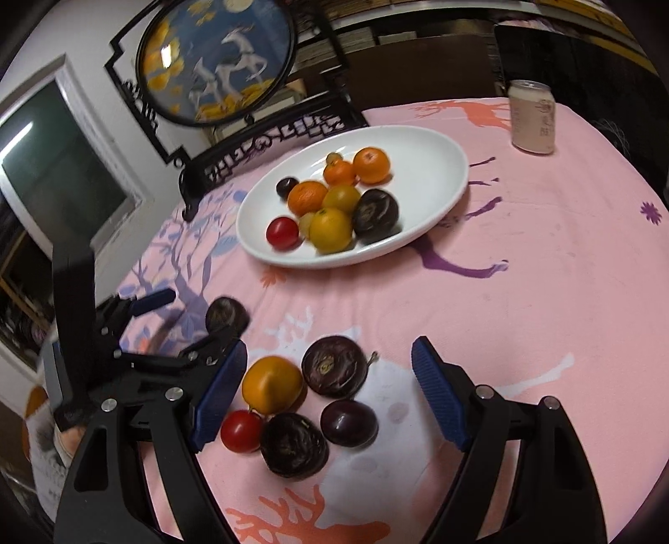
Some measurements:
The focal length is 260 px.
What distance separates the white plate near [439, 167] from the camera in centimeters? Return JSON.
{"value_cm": 23.8}
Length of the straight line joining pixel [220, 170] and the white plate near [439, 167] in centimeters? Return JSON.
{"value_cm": 41.7}
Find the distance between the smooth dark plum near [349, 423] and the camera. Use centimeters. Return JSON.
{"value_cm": 11.5}
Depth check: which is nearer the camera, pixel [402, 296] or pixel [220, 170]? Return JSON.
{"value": "pixel [402, 296]"}
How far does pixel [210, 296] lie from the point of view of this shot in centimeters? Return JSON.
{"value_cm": 25.6}
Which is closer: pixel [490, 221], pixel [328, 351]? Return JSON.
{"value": "pixel [328, 351]"}
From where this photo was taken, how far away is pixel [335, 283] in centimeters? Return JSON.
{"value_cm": 20.7}
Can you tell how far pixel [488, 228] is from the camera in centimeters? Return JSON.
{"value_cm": 18.3}
